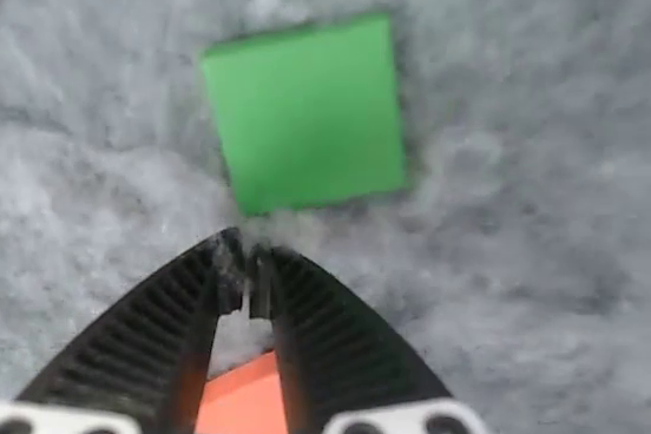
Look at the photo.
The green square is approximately 3.6 cm in width.
